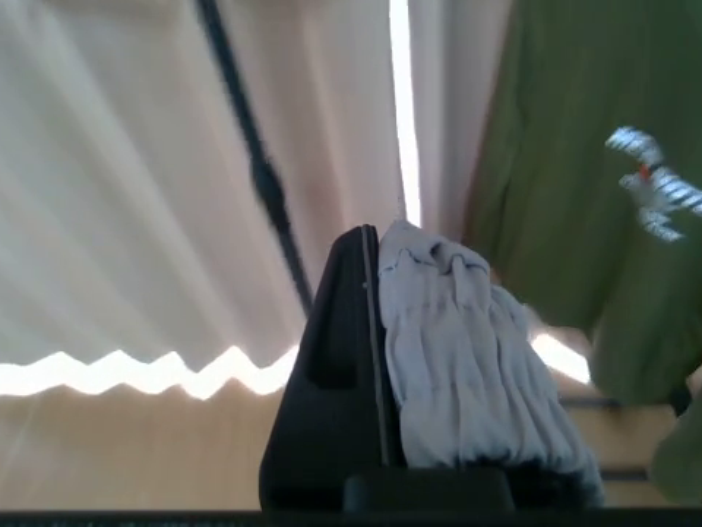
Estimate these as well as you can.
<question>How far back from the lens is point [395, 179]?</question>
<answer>Approximately 74 centimeters.</answer>
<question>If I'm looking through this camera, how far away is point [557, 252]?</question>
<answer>Approximately 66 centimeters.</answer>
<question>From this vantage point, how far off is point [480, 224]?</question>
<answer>Approximately 79 centimeters.</answer>
